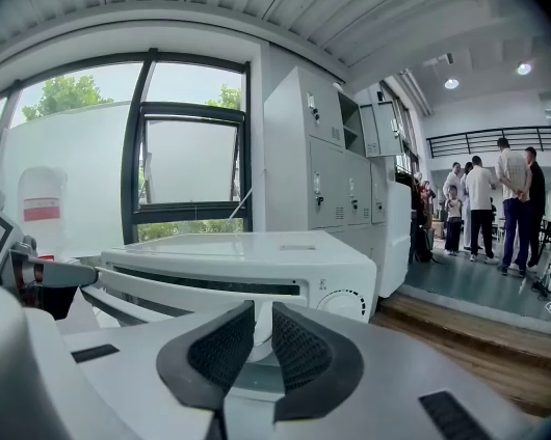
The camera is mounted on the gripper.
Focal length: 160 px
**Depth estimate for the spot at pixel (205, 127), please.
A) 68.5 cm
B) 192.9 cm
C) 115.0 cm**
C) 115.0 cm

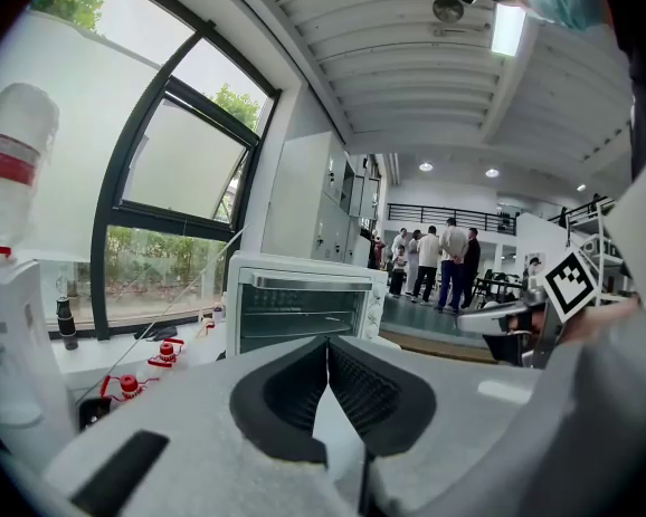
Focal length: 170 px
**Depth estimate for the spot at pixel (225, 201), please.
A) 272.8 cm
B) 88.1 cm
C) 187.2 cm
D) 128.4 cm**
D) 128.4 cm

